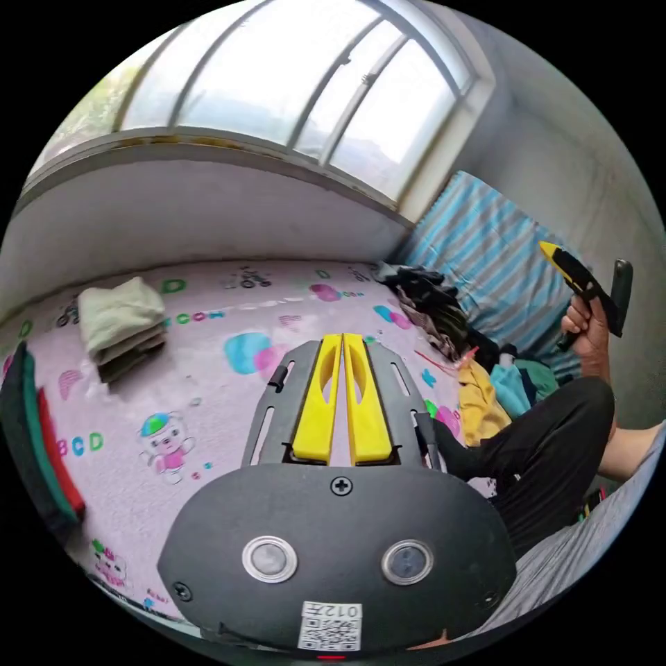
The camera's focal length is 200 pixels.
1. How far off is point (310,254) from whoever took this picture in cm?
110.7 cm
2. Depth estimate for point (400,216), please. Answer in cm.
125.0 cm
3. Point (307,207) — depth in cm?
83.2 cm
4. What depth does the camera see point (182,245) at in cm?
59.8 cm
5. Which of point (386,433) and point (365,258) is at the front, depth-wise?
point (386,433)
6. Give the depth of point (399,224) relative to the camera. Answer in cm.
134.0 cm
7. What distance is there between point (307,207) and point (310,254) in cm?
31.2 cm
8. What's the 3D distance point (182,245) to point (365,258) in cm?
125.9 cm
